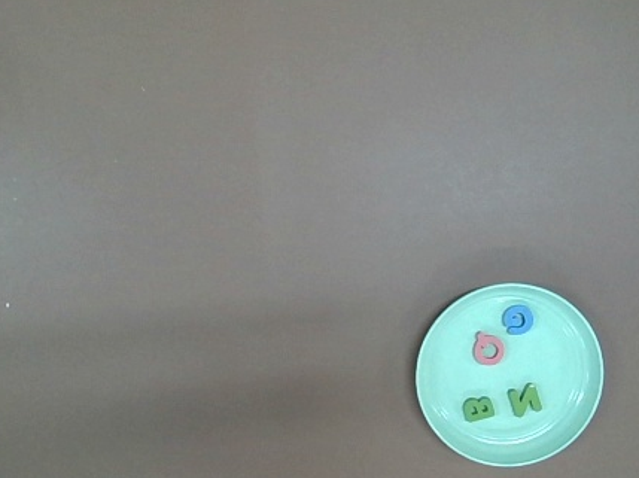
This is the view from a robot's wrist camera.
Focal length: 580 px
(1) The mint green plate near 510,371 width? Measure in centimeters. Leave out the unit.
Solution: 19.7
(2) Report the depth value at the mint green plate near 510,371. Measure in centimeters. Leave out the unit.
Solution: 62.4
